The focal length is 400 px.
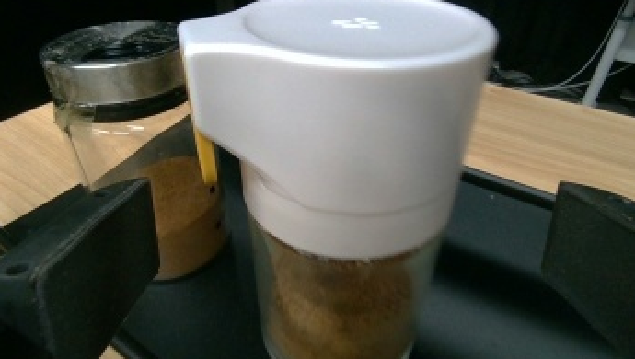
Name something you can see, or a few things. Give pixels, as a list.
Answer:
- white-lidded jar [341,172]

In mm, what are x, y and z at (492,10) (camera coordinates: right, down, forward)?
(722, -699, 1626)

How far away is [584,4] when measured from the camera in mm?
1433

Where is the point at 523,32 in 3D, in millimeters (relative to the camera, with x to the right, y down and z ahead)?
(839, -600, 1609)

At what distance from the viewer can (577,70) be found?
154.9cm

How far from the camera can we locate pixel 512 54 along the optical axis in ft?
5.516

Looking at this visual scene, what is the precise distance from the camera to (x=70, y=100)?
14.2 centimetres

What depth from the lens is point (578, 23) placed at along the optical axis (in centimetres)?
147.2

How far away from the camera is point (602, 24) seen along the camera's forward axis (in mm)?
1426

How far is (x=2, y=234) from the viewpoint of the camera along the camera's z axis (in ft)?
0.706

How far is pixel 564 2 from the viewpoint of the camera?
1469 mm
